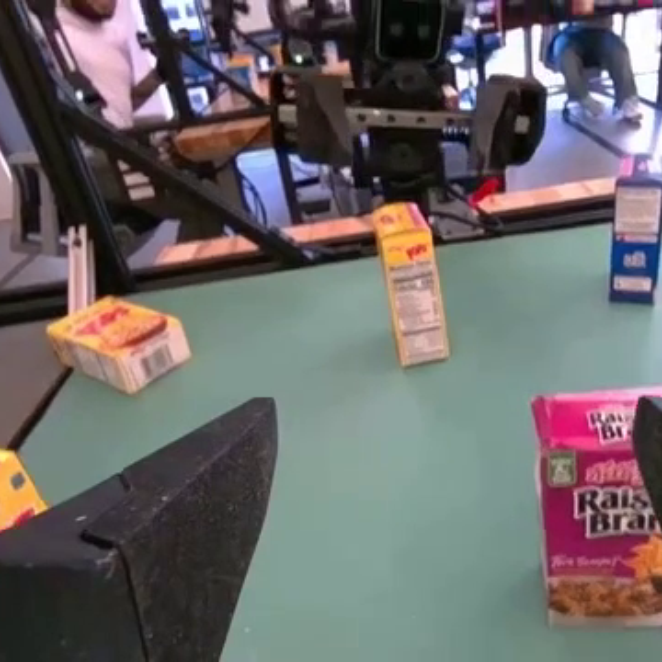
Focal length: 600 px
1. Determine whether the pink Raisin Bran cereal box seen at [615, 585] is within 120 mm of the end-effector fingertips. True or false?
false
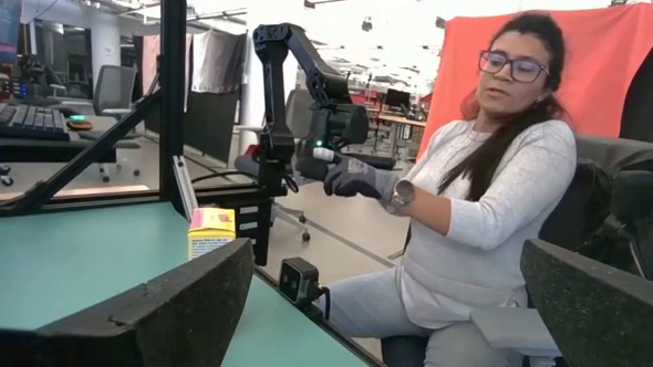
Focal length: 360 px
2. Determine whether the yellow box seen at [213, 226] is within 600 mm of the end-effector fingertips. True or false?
true
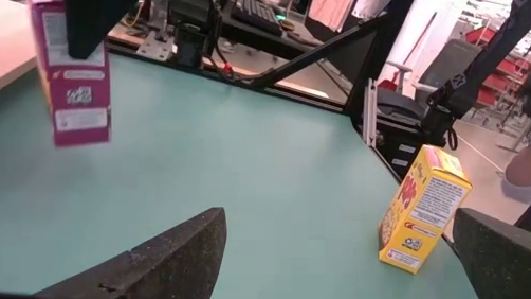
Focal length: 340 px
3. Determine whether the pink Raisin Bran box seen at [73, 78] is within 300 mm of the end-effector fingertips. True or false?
true
